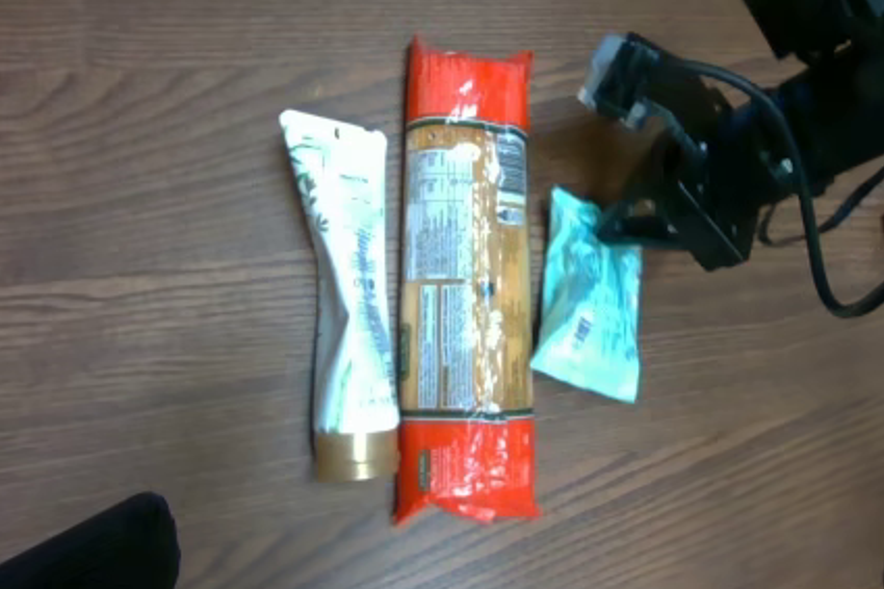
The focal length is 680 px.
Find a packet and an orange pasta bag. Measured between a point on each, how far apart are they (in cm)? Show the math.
Packet: pixel (593, 271), depth ≈ 44.6 cm
Orange pasta bag: pixel (464, 342), depth ≈ 40.5 cm
Offset in the image plane ≈ 9.2 cm
Depth offset = 44.6 - 40.5 = 4.1 cm
Straight-line distance = √(offset in the image plane² + depth offset²) = √(9.2² + 4.1²) = 10.1 cm
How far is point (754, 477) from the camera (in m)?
0.495
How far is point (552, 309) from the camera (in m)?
0.445
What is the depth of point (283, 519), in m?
0.398
